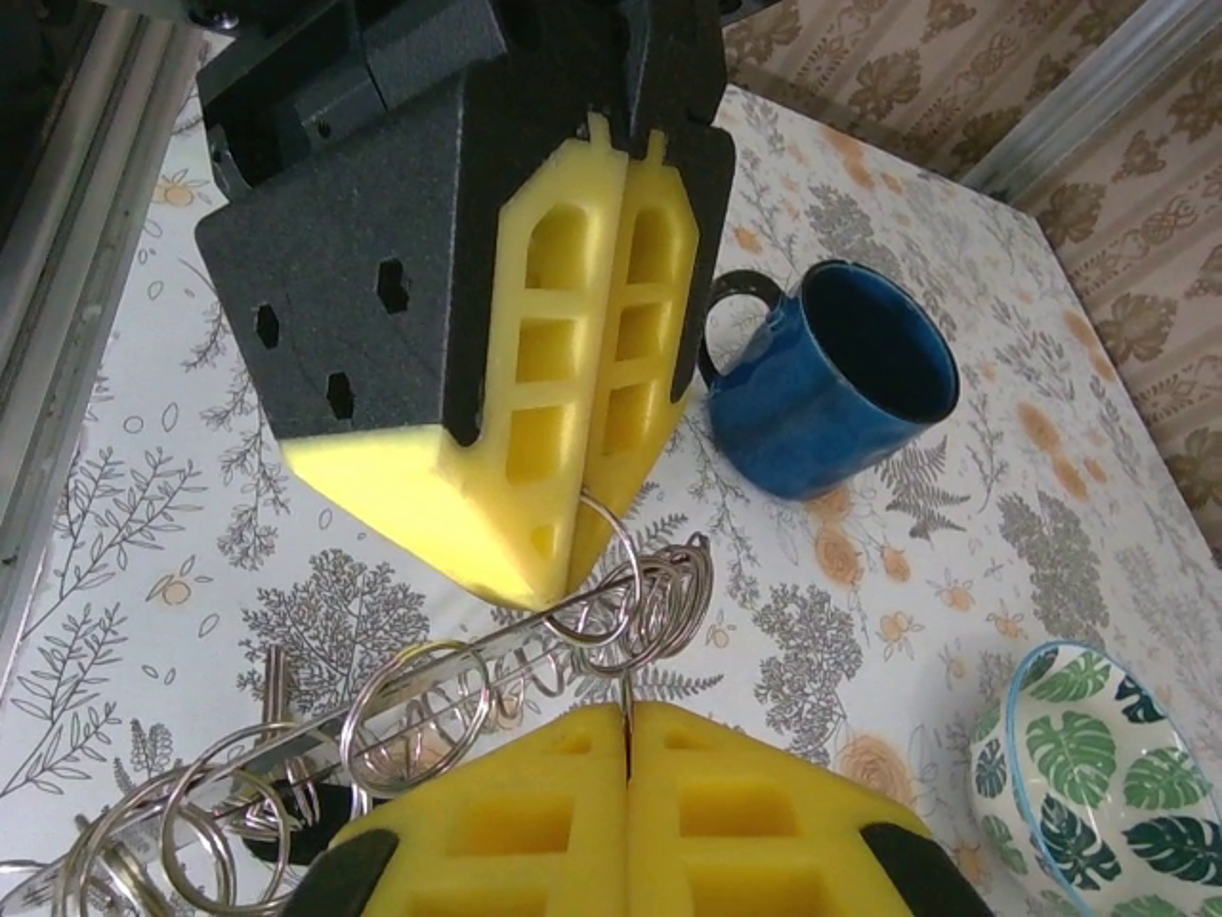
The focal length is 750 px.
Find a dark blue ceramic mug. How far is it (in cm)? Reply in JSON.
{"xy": [821, 409], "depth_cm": 31.3}
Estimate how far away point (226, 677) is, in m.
0.226
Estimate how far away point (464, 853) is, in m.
0.064
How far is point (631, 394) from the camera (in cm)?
10.9
